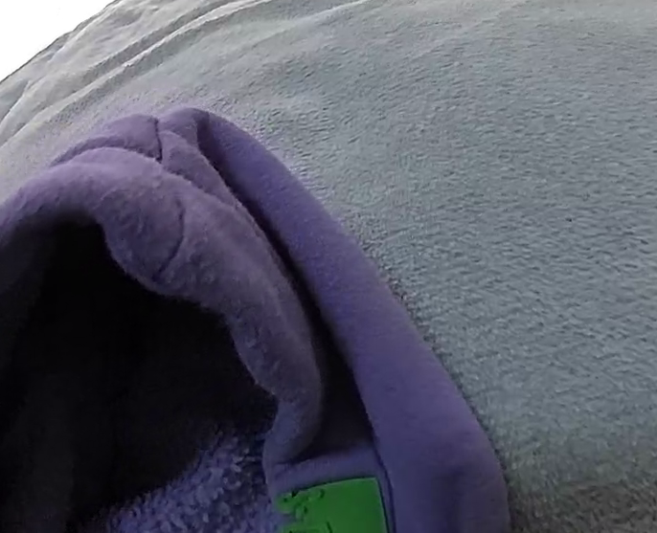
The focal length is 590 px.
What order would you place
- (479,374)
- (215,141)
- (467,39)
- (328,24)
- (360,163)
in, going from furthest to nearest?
(328,24)
(467,39)
(360,163)
(215,141)
(479,374)

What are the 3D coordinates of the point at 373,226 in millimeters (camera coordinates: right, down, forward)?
(12, -11, 162)

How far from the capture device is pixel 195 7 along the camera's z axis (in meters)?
0.430

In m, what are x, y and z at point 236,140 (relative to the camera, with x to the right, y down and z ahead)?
(-0.026, -0.035, 0.157)

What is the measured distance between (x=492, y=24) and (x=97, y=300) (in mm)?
170

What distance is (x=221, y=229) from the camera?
0.119 metres

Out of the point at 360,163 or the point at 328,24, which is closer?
the point at 360,163

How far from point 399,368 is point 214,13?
345 millimetres

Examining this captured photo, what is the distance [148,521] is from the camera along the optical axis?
124mm

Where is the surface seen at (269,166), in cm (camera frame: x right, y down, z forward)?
(-1.6, -2.6, 15.2)

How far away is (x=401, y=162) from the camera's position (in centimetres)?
17.5

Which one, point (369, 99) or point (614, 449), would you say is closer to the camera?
point (614, 449)

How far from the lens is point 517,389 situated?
0.371 ft

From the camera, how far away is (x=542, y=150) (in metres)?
0.154

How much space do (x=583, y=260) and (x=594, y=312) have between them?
15mm

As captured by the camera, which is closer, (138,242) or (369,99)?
(138,242)

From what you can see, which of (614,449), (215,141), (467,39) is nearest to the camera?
(614,449)

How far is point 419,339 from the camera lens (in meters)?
0.120

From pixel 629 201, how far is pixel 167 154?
4.47 inches

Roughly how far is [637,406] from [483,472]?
0.033 metres

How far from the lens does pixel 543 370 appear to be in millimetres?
113

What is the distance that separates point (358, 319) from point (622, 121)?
0.315 feet

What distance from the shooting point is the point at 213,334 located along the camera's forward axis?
142 millimetres
